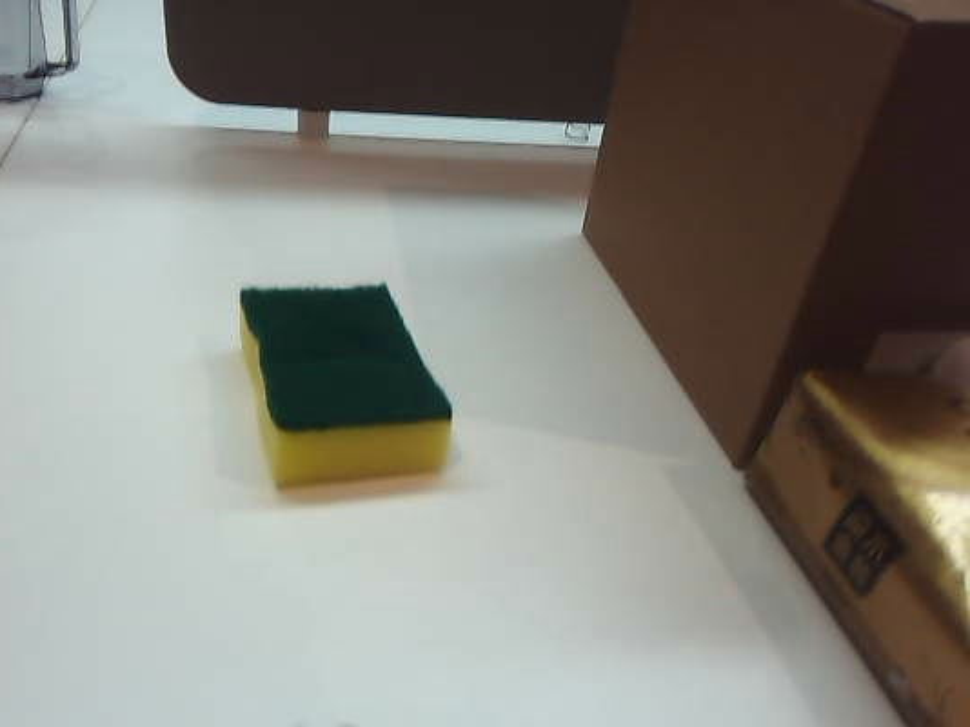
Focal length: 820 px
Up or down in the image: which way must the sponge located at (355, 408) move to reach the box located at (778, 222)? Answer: up
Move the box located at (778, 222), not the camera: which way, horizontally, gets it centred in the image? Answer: left
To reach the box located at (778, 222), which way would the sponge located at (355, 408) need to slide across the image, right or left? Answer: right
